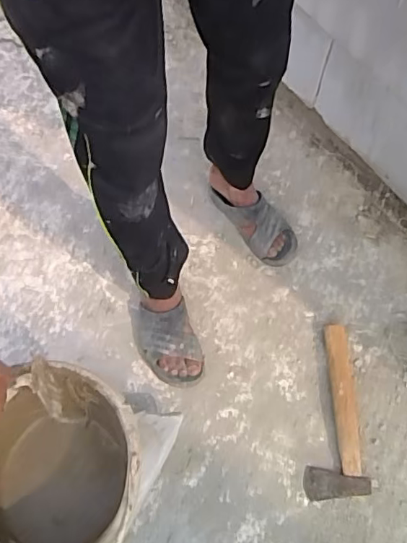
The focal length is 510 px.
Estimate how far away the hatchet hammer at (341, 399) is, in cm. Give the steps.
Edges: (324, 325), (344, 498)
True span parallel to the image plane ≈ 34.2 cm
Span in the image = sqrt((344 - 324)^2 + (498 - 325)^2) = 174 px
Depth = focal length * true span / span in the image = 510 * 34.2 / 174 = 100.2 cm
